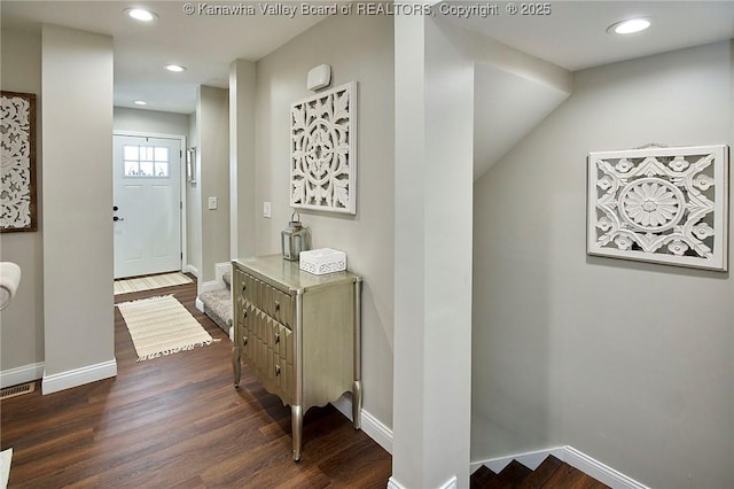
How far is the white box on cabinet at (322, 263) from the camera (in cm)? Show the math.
Edges: (298, 264), (347, 258)
Real size ≈ 27.9 cm
Size in the image = √((347 - 298)² + (264 - 258)²) = 49 px
Focal length ≈ 410 px
Distance from the camera = focal length × real size / size in the image = 410 × 27.9 / 49 = 233.4 cm
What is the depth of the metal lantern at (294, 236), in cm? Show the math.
Edges: (295, 212), (295, 261)
Real size ≈ 32.4 cm
Size in the image = 261 - 212 = 49 px
Distance from the camera = focal length × real size / size in the image = 410 × 32.4 / 49 = 271.1 cm
